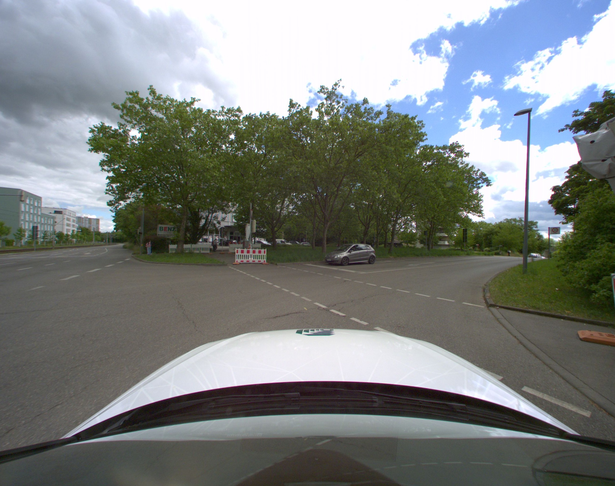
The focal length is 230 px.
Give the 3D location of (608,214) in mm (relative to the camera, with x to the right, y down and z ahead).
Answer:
(7700, -682, 5966)

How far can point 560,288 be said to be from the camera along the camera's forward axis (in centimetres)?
706

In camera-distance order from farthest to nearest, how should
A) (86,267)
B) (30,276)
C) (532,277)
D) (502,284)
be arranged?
1. (86,267)
2. (30,276)
3. (532,277)
4. (502,284)

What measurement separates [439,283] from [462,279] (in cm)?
195

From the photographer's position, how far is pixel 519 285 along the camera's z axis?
768 centimetres

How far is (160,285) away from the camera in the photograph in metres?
7.96

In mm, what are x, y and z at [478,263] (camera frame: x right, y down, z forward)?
(13392, 1708, 18487)

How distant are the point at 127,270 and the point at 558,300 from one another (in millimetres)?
17553

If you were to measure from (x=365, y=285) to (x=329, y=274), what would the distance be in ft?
9.53

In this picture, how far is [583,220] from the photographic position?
6.66 metres

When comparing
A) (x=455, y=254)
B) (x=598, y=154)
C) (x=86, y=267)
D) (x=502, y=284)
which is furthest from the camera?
(x=455, y=254)

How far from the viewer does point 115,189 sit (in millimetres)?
20689

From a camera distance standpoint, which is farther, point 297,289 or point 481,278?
point 481,278

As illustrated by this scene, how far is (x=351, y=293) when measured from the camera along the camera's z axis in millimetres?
7231

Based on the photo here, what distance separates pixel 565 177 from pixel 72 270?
41.3 meters

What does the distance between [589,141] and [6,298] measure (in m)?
12.2

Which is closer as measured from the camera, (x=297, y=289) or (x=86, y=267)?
(x=297, y=289)

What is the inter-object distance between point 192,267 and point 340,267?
9389 millimetres

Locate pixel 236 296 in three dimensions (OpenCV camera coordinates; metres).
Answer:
(-2.14, 1.53, 6.56)

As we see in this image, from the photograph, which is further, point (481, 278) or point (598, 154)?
point (481, 278)

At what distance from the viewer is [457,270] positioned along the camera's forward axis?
1343cm

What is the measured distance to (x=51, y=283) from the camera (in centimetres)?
837

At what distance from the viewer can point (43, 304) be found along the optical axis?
548 cm
